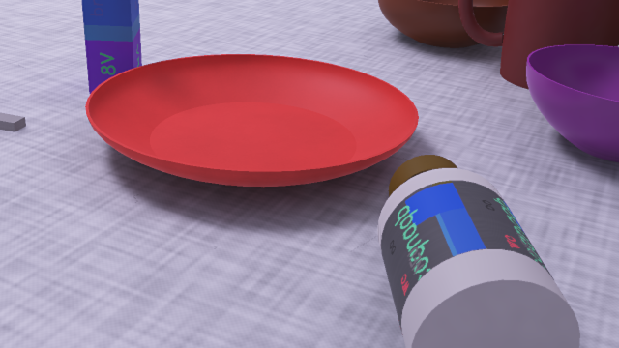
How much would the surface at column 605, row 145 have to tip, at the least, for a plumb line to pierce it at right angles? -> about 45 deg
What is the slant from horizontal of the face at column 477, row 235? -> about 8 deg
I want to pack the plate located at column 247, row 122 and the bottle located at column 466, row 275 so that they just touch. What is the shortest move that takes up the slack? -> about 2.7 centimeters
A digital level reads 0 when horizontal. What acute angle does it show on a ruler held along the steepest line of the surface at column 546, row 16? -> about 88 deg
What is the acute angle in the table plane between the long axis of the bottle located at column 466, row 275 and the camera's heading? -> about 4 deg
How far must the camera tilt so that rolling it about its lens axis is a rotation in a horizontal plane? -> about 64 deg
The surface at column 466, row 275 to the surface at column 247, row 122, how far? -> about 22.3 centimeters
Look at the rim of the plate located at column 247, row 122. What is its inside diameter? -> about 16.5 centimeters
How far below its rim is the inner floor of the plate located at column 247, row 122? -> about 2.1 centimeters
